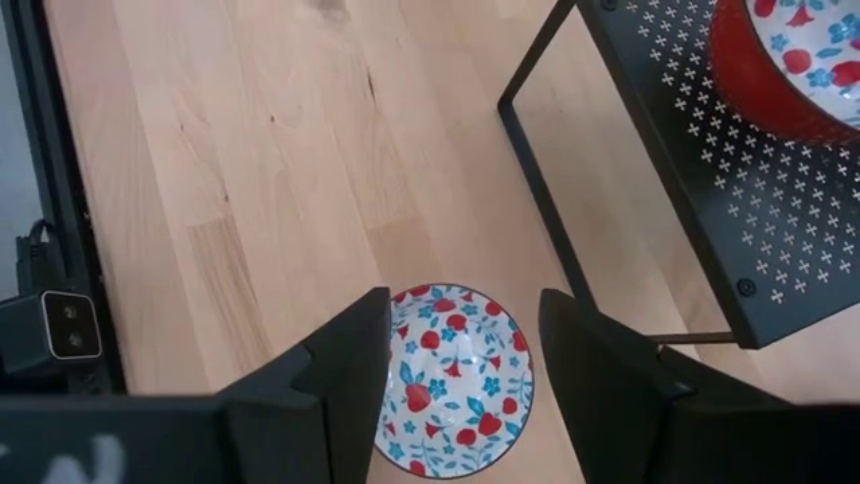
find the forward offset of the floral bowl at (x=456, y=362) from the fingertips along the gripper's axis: 0.179 m.
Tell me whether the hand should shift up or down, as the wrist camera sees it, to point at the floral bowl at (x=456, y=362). Down.
